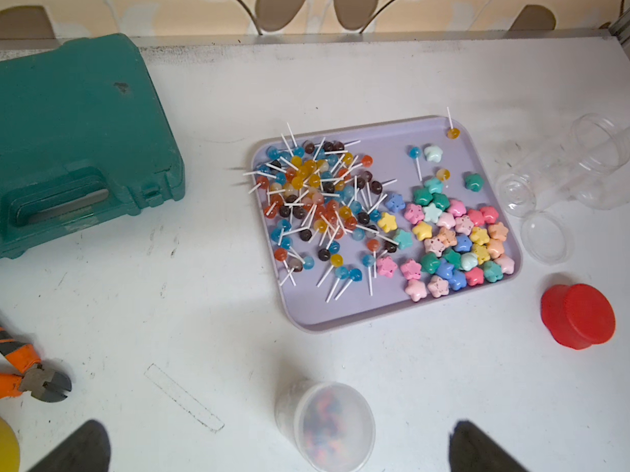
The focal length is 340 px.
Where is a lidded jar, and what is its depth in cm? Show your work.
Location: (326, 428)
Endpoints: (298, 451), (362, 395)
Size in pixels = sqrt((362 - 298)^2 + (451 - 395)^2) = 85 px
True size: about 5.5 cm
Depth = focal length * true size / size in pixels = 340 * 5.5 / 85 = 22.0 cm
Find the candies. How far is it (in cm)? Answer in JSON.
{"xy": [387, 220], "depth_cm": 40.5}
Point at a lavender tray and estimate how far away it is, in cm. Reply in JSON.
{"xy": [326, 312], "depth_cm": 37.4}
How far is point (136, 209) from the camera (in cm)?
36.1
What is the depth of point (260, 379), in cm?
34.5
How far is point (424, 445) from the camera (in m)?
0.348
